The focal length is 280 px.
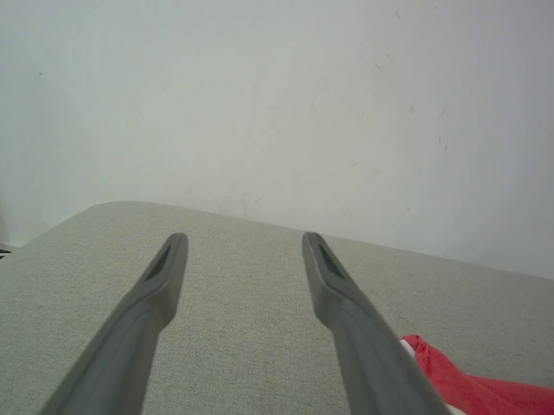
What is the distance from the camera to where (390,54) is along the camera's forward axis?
23.61 inches

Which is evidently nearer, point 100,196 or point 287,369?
point 287,369

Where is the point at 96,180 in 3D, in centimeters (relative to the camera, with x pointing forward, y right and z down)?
(74.4, -49.7, -7.7)

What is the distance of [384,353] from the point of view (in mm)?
62

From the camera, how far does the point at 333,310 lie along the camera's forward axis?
78mm

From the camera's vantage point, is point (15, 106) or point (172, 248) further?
point (15, 106)

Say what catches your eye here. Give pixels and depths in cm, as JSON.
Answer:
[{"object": "garment", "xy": [463, 391], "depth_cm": 23.9}]

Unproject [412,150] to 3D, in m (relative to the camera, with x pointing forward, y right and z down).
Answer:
(0.662, 0.304, -0.129)

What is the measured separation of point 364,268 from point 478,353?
0.17m

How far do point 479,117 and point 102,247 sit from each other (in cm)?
76.8

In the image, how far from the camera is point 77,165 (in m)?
0.73

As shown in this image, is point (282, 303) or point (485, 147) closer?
point (282, 303)

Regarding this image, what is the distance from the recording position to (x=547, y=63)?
58.4 centimetres

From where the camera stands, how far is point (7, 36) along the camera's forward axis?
62.0 centimetres

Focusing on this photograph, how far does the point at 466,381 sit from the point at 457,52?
1.998 feet

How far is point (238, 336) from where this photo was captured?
0.27 metres

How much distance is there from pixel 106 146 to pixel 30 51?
0.920 feet

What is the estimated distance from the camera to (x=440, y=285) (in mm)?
441
